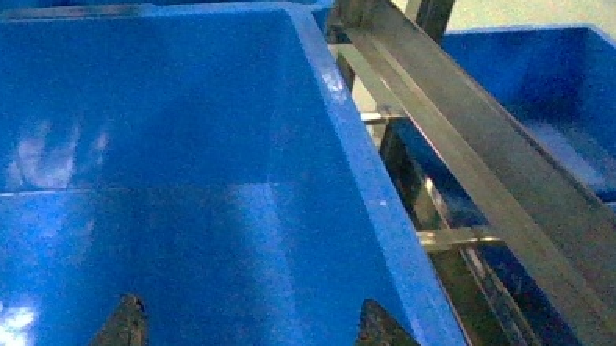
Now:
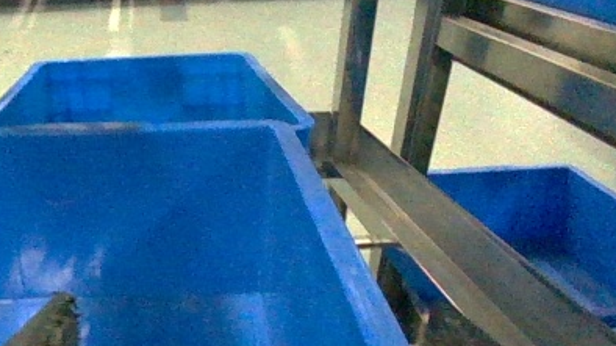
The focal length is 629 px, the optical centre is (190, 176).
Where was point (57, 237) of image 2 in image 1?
[56, 128]
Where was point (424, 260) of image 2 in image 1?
[437, 141]
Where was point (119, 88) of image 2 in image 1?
out of view
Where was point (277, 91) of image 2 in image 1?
out of view
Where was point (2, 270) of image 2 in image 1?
out of view
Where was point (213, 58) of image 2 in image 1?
out of view
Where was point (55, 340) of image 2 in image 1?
on the gripper
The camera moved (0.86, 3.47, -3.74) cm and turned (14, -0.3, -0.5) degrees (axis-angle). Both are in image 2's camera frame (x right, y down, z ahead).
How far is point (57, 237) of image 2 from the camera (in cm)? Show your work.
Same point in image 1: (56, 128)
Lens distortion: small
Without the rotation = (56, 128) rotated by (-14, 0.3, 0.5) degrees = (58, 282)
Parallax in y = 282 - 237 = 45 px
Pixels from centre = 282 - 176 = 106 px
Depth = (focal length * move down - pixels from centre * move ahead) / parallax = (629 * 3.47 - 106 * (-3.74)) / 45 = (2182.63 - (-396.44)) / 45 = 2579.07 / 45 = 57.3 cm
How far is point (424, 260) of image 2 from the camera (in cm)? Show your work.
Same point in image 1: (437, 141)
Lens distortion: small
Without the rotation = (437, 141) rotated by (-14, 0.3, 0.5) degrees = (445, 298)
Parallax in y = 298 - 260 = 38 px
Pixels from centre = 298 - 176 = 122 px
Depth = (focal length * move down - pixels from centre * move ahead) / parallax = (629 * 3.47 - 122 * (-3.74)) / 38 = (2182.63 - (-456.28)) / 38 = 2638.91 / 38 = 69.4 cm
